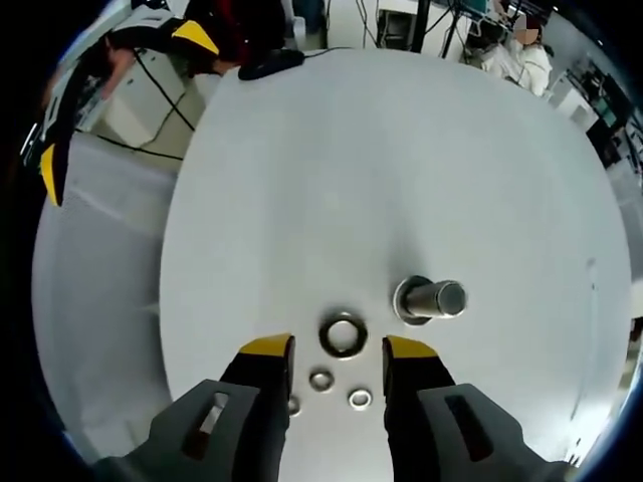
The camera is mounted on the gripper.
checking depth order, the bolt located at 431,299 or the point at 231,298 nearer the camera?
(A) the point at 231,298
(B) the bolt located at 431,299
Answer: (B)
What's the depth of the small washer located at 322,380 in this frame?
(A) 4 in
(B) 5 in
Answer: (B)
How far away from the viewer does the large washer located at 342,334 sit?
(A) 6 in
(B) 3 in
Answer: (A)
